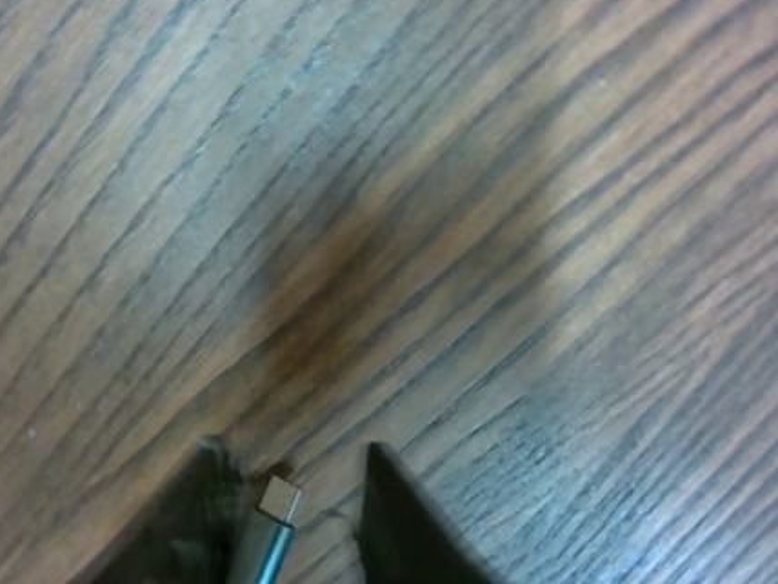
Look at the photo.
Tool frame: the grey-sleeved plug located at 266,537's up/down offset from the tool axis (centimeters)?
3.5 centimetres down.
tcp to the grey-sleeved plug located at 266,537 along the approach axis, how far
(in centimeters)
Approximately 1.6 centimetres.
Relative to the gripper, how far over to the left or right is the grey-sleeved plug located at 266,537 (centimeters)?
0.9 centimetres left.
